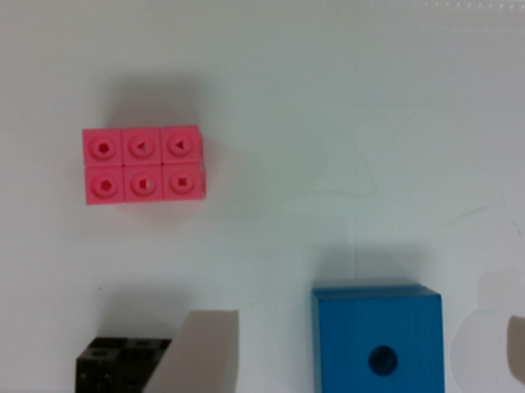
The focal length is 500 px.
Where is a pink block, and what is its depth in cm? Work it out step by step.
Position in the image: (102, 144)
Opposite edges: (84, 148), (120, 148)
Size in pixels = 120 − 84 = 36 px
Physical size ≈ 1.8 cm
Depth = focal length × physical size ÷ size in pixels = 500 × 1.8 ÷ 36 = 25.0 cm
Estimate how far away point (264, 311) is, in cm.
30.5
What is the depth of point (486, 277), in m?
0.313
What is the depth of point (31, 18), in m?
0.294
